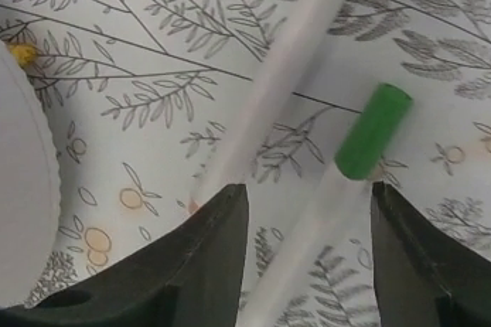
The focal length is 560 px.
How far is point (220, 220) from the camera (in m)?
0.11
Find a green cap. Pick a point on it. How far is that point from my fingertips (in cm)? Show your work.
Where the fingertips would meet: at (308, 196), depth ≈ 14.9 cm
Green cap: at (374, 129), depth ≈ 17.2 cm
Forward = object depth − fingertip depth = 17.2 − 14.9 = 2.3 cm
Right of the fingertips ≈ 2.0 cm
Down from the fingertips ≈ -1.8 cm
Distance = √(forward² + right² + down²) = √(2.3² + 2.0² + (-1.8)²) = 3.5 cm
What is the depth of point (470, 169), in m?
0.18
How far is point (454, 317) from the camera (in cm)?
6.5
